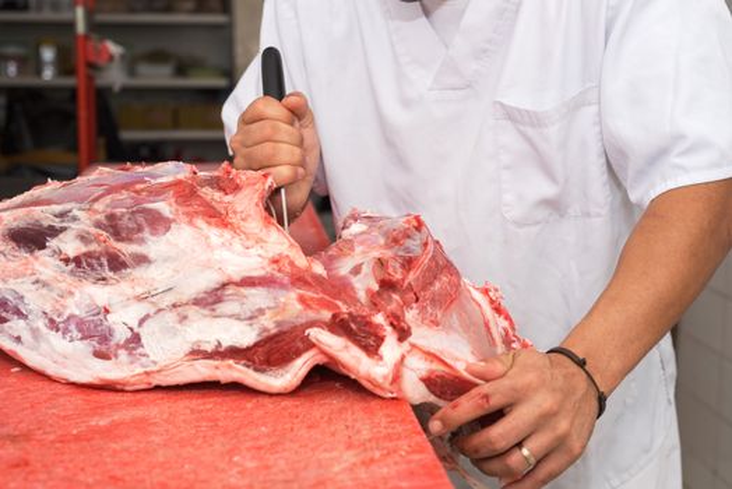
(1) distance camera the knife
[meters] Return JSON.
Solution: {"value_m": 1.5}
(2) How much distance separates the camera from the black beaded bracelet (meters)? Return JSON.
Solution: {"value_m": 1.2}
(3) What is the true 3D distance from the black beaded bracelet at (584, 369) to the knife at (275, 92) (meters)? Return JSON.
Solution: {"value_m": 0.5}
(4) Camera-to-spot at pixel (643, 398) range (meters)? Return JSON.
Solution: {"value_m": 1.6}
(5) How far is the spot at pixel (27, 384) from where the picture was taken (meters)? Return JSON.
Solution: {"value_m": 1.2}
